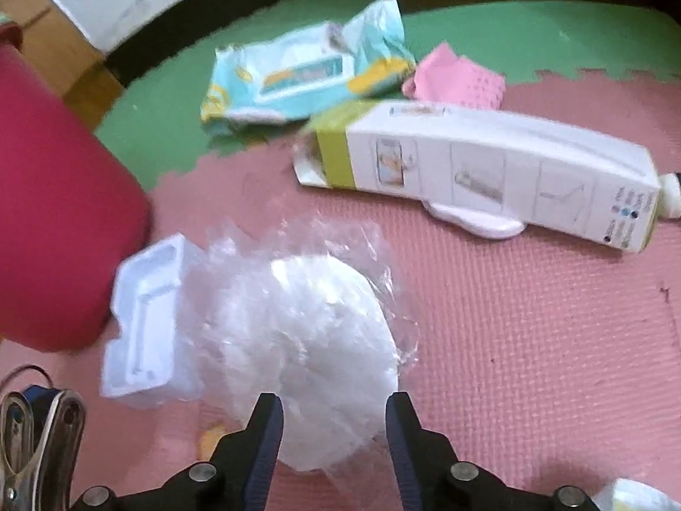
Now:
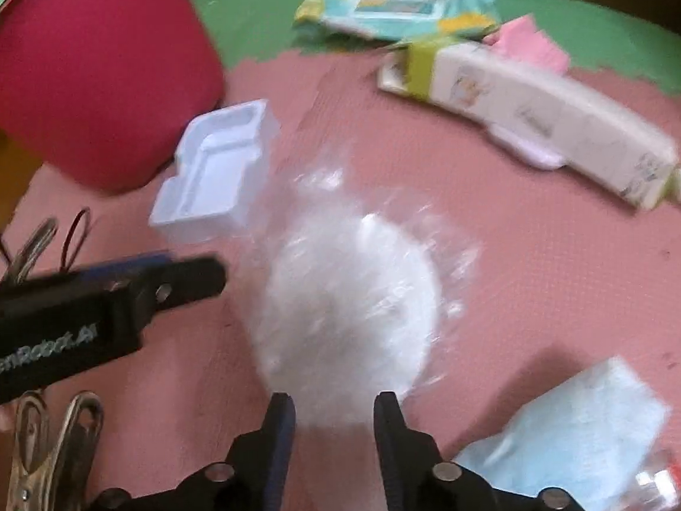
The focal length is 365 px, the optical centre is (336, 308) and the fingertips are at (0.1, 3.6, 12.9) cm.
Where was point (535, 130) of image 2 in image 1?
[481, 194]
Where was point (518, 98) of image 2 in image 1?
[453, 161]
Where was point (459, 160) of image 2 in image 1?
[402, 256]
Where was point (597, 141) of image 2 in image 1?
[558, 192]
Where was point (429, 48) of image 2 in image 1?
[339, 126]
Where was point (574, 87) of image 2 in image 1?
[515, 123]
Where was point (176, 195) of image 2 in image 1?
[123, 357]
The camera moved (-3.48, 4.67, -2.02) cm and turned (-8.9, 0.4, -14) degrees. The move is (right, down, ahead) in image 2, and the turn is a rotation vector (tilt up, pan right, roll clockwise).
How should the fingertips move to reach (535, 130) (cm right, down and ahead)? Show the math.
In image 1: (481, 194)
Lens distortion: too large to triangulate
Depth ≈ 18.2 cm
Right of the camera ≈ 12.3 cm
Down from the camera ≈ -11.1 cm
From the fingertips = (right, down, depth) - fingertips = (12.3, -11.1, 18.2) - (0.1, 3.6, 12.9) = (12.2, -14.7, 5.3) cm
Between the fingers? no
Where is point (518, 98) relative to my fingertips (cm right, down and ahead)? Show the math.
In image 1: (453, 161)
Lens distortion: too large to triangulate
Depth ≈ 17.6 cm
Right of the camera ≈ 11.2 cm
Down from the camera ≈ -12.9 cm
From the fingertips = (right, down, depth) - fingertips = (11.2, -12.9, 17.6) - (0.1, 3.6, 12.9) = (11.1, -16.5, 4.7) cm
Between the fingers? no
